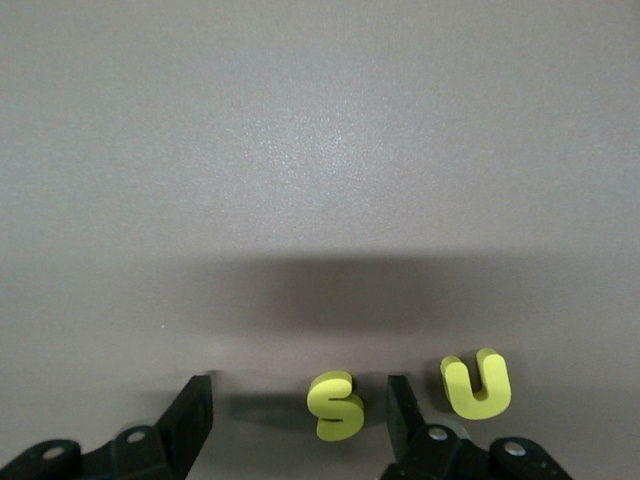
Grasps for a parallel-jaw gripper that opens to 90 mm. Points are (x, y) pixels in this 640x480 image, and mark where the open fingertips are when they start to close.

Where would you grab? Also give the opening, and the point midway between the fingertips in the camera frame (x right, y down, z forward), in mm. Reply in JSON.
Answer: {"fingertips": [[416, 395], [533, 371]], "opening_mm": 47, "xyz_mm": [60, 55, 152]}

